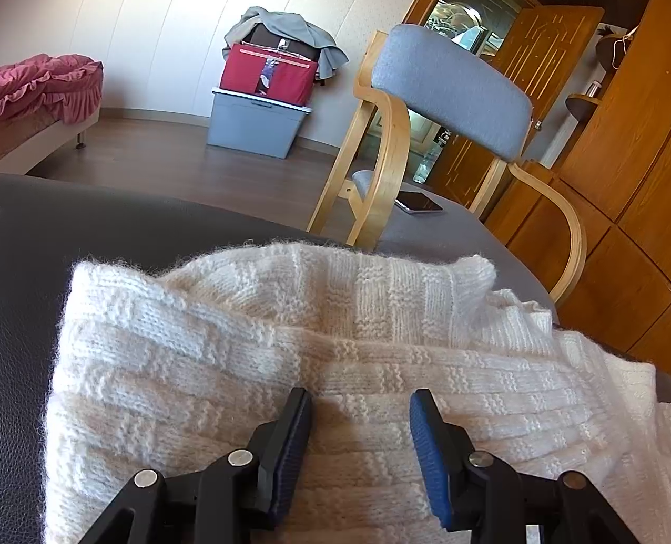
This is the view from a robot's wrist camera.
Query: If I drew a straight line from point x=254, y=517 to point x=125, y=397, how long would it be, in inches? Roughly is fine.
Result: Roughly 2 inches.
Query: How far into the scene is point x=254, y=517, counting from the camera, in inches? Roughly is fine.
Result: Somewhere near 2 inches.
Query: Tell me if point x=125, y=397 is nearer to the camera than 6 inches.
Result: yes
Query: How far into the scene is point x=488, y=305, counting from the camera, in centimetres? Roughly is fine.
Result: Estimated at 22 centimetres.
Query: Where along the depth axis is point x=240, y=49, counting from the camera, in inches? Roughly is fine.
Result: Somewhere near 55 inches.
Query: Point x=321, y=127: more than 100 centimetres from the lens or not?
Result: yes
